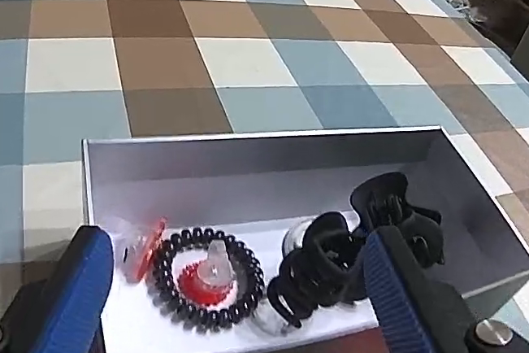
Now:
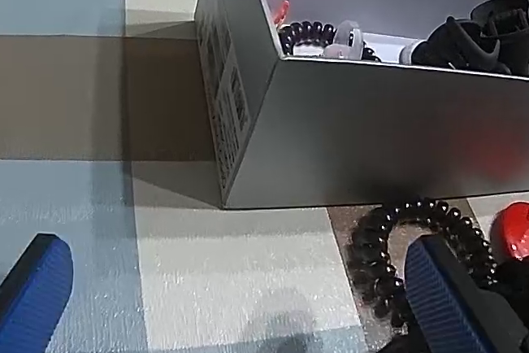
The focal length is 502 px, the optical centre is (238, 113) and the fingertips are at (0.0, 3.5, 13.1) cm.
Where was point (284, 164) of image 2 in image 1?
out of view
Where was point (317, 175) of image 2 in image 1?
out of view
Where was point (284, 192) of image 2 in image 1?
out of view
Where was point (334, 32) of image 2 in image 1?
[216, 235]
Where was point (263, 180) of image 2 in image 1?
out of view
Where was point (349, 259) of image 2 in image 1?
out of view
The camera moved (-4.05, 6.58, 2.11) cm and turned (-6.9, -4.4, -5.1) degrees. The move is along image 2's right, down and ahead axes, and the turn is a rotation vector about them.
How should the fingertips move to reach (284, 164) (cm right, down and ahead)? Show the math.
Match in image 1: out of view, so can't triangulate
Depth ≈ 14.4 cm
Right of the camera = (x − centre x) × depth / focal length = (284 − 238) × 14.4 / 502 = 1.3 cm
Down from the camera = (y − centre y) × depth / focal length = (164 − 113) × 14.4 / 502 = 1.5 cm
From the fingertips = (right, down, depth) − fingertips = (1.3, 1.5, 14.4) − (0.0, 3.5, 13.1) = (1.3, -2.0, 1.3) cm
Between the fingers? no
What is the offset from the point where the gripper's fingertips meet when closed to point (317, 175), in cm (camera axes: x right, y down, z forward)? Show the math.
Match in image 1: out of view, so can't triangulate
Depth ≈ 15.1 cm
Right of the camera = (x − centre x) × depth / focal length = (317 − 238) × 15.1 / 502 = 2.4 cm
Down from the camera = (y − centre y) × depth / focal length = (175 − 113) × 15.1 / 502 = 1.9 cm
From the fingertips = (right, down, depth) − fingertips = (2.4, 1.9, 15.1) − (0.0, 3.5, 13.1) = (2.4, -1.6, 2.0) cm
Between the fingers? no
